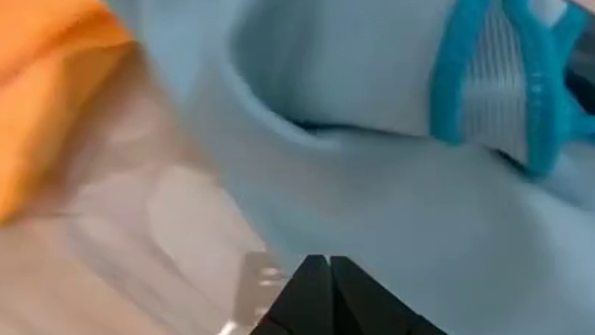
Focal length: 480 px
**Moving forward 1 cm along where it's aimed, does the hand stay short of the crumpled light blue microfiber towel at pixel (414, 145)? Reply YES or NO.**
YES

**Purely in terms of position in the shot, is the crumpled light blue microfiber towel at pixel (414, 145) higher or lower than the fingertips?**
In the shot, the crumpled light blue microfiber towel at pixel (414, 145) appears higher than the fingertips.

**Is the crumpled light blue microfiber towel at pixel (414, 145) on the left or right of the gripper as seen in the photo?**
The answer is right.

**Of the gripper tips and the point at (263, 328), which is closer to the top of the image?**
The gripper tips are nearer the top of the image than the point at (263, 328).

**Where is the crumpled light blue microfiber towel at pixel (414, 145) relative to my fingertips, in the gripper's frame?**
Go 2.3 cm right, 2.2 cm up and 2.8 cm forward.

